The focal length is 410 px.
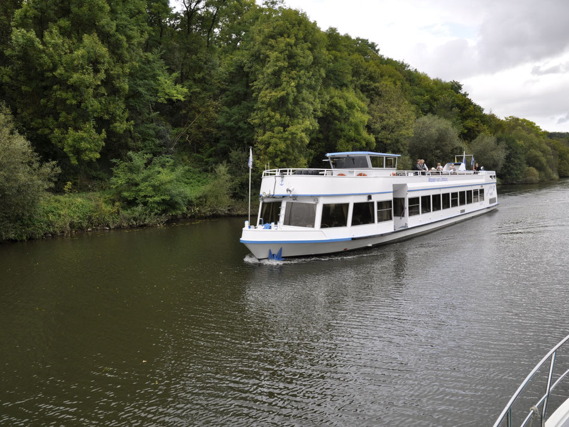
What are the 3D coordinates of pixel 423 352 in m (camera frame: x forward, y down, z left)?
(9.68, 3.28, -3.26)

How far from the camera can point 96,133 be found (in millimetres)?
30434

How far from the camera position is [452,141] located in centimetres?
5550

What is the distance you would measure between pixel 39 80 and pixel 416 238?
89.9ft

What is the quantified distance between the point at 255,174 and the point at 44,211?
17678mm

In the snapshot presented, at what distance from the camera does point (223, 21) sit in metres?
46.3

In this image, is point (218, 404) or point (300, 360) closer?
point (218, 404)

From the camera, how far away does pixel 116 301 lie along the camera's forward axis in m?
13.4

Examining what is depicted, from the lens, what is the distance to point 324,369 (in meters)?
9.03

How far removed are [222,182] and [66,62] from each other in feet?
46.0

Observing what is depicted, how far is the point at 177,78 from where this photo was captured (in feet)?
135

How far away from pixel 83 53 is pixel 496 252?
27.7 metres

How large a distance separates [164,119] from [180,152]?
417 centimetres

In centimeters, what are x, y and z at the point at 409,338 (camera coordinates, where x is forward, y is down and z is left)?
(1042, 318, -319)

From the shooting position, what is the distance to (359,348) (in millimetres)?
10007

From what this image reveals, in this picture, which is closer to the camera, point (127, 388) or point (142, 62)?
point (127, 388)

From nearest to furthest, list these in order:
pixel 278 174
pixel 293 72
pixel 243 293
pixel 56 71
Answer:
pixel 243 293 → pixel 278 174 → pixel 56 71 → pixel 293 72

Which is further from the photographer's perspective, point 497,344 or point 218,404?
point 497,344

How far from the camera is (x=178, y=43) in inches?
1695

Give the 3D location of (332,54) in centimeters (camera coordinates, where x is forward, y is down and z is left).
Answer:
(4330, -1692, -511)

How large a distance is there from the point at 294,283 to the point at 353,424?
27.2ft

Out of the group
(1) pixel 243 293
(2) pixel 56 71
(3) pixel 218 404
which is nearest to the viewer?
(3) pixel 218 404

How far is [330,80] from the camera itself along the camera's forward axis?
41.4 m
